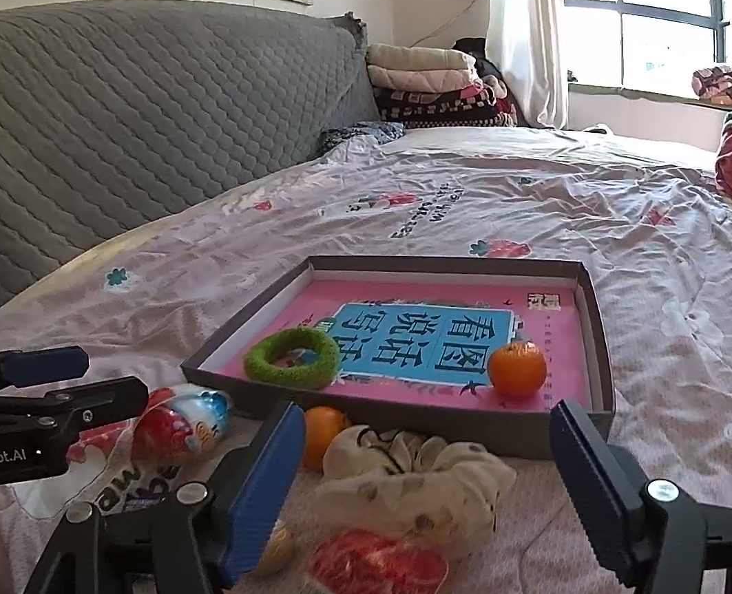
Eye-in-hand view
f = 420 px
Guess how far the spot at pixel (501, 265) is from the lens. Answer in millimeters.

412 mm

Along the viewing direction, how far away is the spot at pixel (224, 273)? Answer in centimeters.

52.3 cm

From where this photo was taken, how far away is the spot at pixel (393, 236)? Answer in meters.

0.591 m

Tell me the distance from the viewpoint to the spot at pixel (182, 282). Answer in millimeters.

510 mm

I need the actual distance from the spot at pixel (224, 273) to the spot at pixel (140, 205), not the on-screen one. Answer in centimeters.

48.1 cm

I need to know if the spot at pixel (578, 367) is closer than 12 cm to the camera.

No

